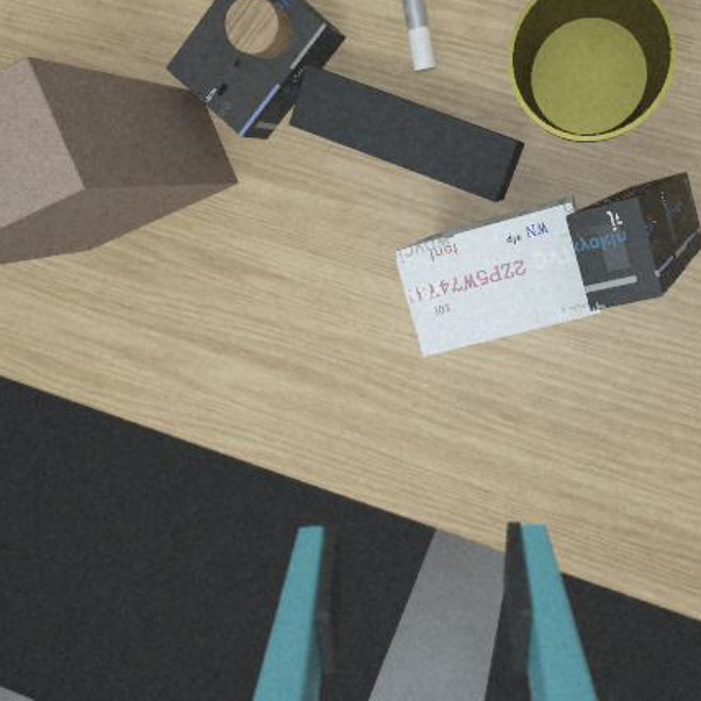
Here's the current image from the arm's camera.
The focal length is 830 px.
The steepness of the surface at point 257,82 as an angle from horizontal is 0 degrees.
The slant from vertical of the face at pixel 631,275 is 75 degrees.
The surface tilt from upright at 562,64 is 90 degrees.
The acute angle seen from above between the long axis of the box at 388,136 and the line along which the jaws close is 21 degrees.
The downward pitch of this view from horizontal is 70 degrees.
